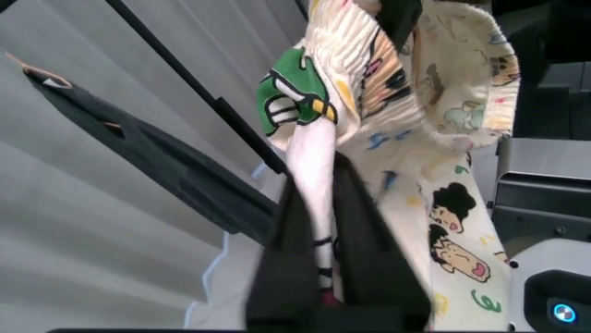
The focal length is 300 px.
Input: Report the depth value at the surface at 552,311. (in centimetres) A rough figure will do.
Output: 28 cm
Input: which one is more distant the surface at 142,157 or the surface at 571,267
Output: The surface at 142,157
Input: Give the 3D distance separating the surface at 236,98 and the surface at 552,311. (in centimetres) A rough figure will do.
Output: 141 cm
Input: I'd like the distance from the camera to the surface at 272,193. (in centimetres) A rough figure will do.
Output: 156 cm
